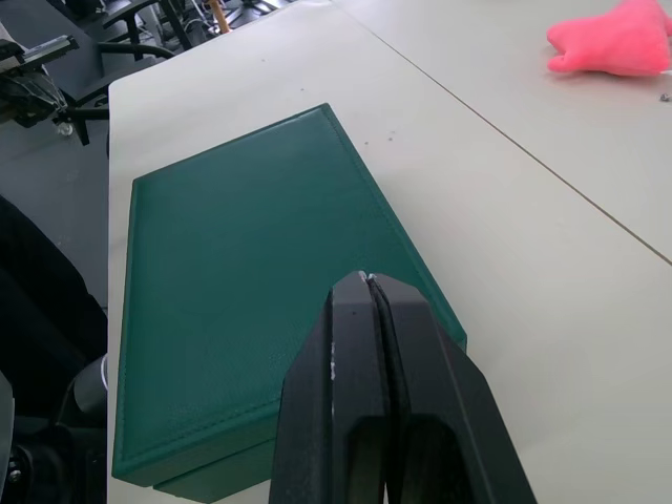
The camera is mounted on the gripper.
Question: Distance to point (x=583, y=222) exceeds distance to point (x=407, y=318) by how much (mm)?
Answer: 219

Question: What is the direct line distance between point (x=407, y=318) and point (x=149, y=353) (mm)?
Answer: 183

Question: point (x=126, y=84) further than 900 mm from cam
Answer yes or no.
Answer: no

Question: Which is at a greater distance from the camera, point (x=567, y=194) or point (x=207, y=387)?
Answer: point (x=567, y=194)

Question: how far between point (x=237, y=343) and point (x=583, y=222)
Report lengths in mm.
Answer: 249

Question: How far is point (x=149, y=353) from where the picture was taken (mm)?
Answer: 212

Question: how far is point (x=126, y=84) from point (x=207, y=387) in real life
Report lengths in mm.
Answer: 654

